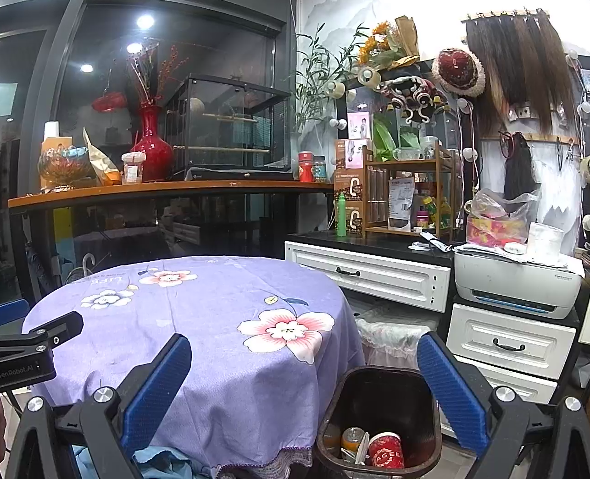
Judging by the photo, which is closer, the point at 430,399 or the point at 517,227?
the point at 430,399

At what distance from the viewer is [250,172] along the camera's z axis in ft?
4.208

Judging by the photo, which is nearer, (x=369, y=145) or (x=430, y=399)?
(x=430, y=399)

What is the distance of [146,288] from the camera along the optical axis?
0.628 meters

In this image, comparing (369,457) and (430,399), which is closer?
(430,399)

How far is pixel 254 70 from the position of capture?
69.90 inches

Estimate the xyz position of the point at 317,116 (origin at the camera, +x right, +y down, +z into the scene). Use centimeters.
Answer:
(13.2, -75.8, 162.1)

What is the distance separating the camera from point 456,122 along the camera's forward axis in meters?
0.995

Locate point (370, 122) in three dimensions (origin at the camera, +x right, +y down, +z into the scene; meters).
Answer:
(0.375, -0.593, 1.295)

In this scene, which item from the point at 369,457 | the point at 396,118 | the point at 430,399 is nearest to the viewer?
the point at 430,399

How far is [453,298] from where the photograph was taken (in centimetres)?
76.8

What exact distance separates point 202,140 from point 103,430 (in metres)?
1.304

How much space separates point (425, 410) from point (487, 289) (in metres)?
0.396

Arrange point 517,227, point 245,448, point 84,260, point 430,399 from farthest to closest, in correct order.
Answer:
point 84,260, point 517,227, point 430,399, point 245,448

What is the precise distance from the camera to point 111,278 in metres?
0.702

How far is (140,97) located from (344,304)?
1.337 m

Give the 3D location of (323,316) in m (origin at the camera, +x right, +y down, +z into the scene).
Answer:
(0.050, 0.135, 0.484)

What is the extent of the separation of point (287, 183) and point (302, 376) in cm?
108.4

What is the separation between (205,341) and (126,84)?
162.9cm

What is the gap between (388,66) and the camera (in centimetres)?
115.3

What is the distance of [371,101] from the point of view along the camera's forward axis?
131.2 centimetres

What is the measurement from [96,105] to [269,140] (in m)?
1.129

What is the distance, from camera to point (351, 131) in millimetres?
1352
